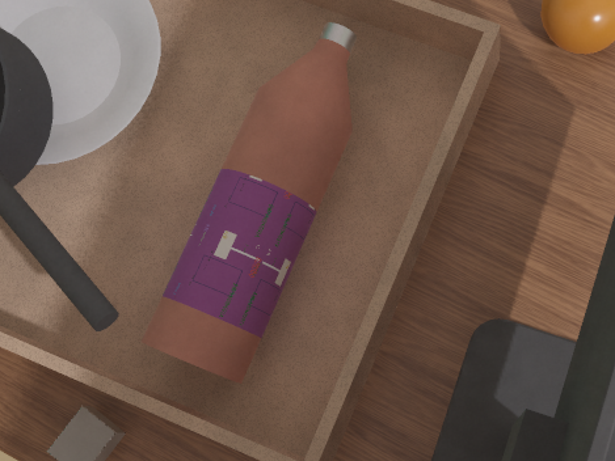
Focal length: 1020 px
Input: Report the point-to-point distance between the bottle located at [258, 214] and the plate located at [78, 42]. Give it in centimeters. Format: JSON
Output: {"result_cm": 28.4}
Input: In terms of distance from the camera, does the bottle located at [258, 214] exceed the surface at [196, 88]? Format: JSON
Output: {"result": false}
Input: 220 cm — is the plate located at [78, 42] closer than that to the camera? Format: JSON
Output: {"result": true}
